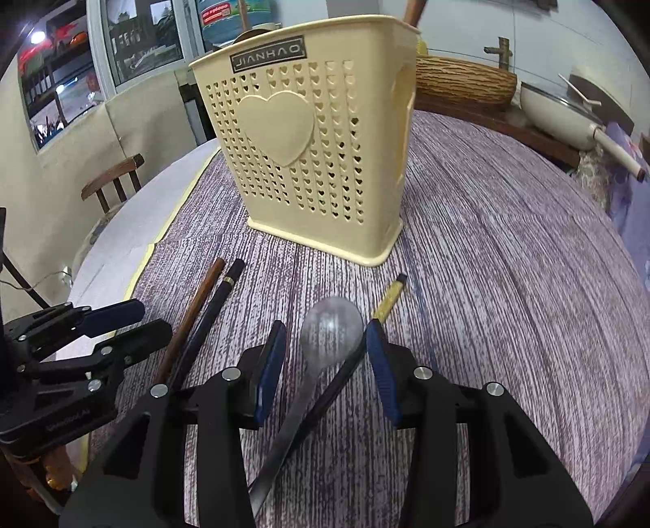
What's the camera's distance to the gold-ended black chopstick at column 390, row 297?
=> Approx. 15.0 cm.
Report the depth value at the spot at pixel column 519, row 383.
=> Approx. 10.1 cm.
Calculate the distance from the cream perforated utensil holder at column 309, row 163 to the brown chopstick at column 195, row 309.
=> Approx. 12.7 cm.
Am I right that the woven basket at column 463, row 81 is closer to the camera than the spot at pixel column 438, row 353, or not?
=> No.
